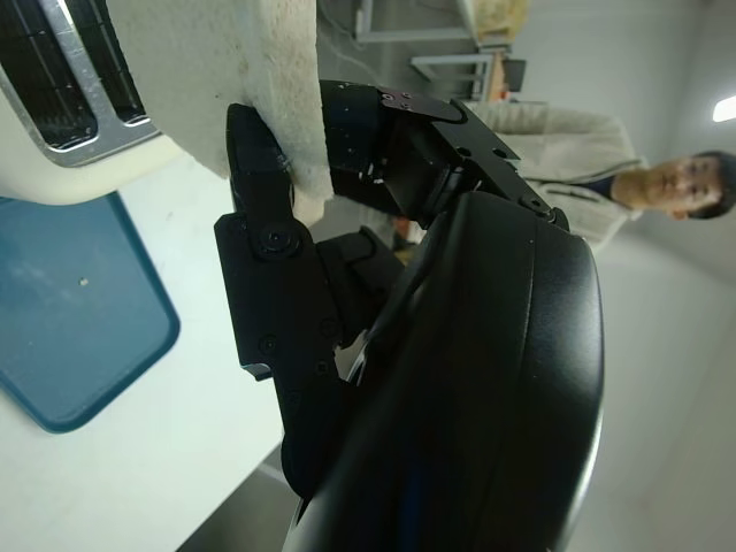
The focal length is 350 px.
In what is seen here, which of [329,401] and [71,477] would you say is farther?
[71,477]

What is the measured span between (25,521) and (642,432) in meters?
4.050

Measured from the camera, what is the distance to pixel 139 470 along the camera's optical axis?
0.466 m

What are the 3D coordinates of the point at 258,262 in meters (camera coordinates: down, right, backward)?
(-0.002, -0.022, -0.079)

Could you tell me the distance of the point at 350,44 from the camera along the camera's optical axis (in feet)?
7.303

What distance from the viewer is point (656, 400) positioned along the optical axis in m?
2.910

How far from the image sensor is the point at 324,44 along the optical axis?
2.014 meters

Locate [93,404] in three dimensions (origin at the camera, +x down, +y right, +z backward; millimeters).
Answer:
(151, -294, -384)

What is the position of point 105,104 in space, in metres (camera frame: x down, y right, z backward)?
(-0.096, -0.145, -0.198)

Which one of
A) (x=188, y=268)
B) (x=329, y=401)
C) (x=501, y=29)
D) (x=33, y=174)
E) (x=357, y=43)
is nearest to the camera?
(x=329, y=401)

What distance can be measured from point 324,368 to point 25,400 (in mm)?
409

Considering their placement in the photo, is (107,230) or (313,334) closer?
(313,334)

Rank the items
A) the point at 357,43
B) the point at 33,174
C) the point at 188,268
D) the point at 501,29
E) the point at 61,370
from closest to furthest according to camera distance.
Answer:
the point at 33,174, the point at 61,370, the point at 188,268, the point at 501,29, the point at 357,43

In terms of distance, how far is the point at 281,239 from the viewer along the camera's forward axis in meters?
0.081

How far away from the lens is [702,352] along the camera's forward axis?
9.116 ft

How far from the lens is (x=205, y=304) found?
0.509 meters

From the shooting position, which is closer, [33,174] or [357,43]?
[33,174]

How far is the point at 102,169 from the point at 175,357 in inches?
13.79

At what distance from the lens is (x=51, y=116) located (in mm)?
183

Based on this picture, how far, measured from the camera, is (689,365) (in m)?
2.813

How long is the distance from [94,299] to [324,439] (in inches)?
15.72

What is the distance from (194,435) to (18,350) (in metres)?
0.308

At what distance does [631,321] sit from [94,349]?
3.755m
